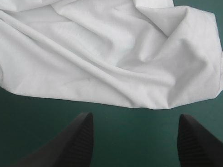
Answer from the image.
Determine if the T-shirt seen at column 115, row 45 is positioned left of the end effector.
yes
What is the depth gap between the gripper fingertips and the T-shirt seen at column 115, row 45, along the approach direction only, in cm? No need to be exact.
about 16 cm
